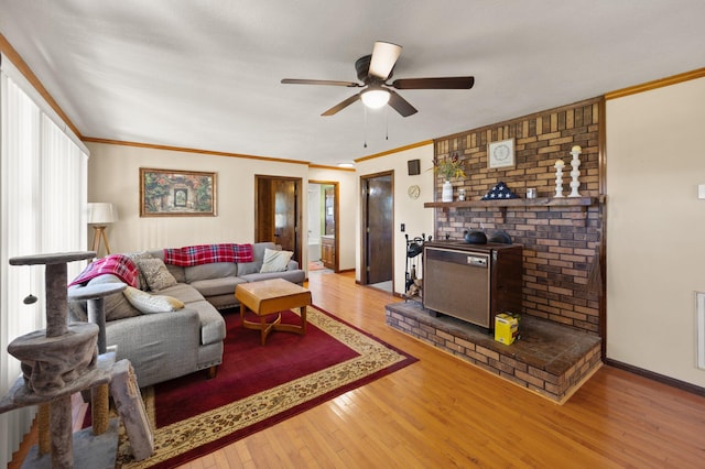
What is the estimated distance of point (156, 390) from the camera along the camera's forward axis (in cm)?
232

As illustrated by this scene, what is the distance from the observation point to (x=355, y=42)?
188cm

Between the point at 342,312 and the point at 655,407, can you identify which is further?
the point at 342,312

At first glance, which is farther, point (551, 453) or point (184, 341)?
point (184, 341)

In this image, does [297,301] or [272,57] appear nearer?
[272,57]

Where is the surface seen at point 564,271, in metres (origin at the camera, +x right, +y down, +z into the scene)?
(2.12, 0.37, 3.01)

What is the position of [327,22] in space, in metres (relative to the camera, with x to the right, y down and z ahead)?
(-0.14, -1.19, 1.69)

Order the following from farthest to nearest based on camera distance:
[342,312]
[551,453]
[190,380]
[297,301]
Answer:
[342,312]
[297,301]
[190,380]
[551,453]

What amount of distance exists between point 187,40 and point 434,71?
1694mm

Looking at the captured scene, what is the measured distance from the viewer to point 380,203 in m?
5.93

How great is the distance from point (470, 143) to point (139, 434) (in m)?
4.12

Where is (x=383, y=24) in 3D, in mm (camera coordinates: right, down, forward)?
(177, -1186, 1706)

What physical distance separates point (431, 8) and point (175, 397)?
3011mm

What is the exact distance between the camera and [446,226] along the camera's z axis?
4.14m

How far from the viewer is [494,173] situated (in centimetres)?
359

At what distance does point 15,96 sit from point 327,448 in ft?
9.41

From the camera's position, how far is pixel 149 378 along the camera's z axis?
2.21 m

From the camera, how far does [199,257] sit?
4.45m

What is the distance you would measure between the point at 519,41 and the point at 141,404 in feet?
10.3

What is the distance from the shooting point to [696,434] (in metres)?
1.88

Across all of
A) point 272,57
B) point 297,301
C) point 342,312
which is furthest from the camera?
point 342,312

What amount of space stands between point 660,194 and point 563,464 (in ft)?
7.40

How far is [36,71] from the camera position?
2256 mm
